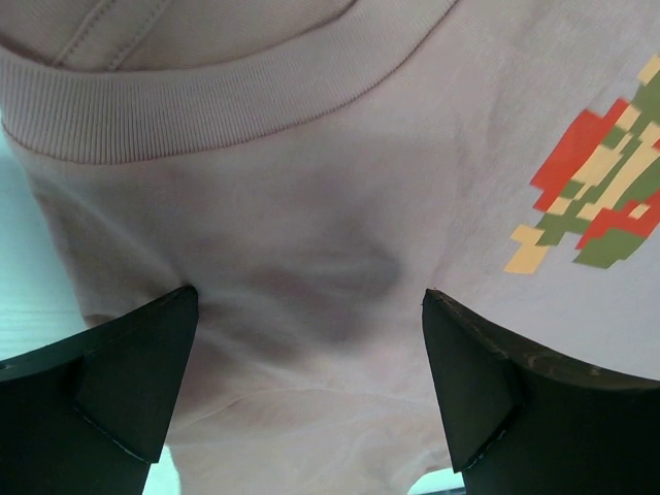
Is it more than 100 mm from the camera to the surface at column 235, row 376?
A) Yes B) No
A
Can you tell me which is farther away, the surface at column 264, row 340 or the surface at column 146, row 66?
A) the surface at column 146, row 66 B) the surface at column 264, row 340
B
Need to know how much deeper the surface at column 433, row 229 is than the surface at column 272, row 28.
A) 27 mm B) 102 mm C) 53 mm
C
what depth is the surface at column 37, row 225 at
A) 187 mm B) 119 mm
B
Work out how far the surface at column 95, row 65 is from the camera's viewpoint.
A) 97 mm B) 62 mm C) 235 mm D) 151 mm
A
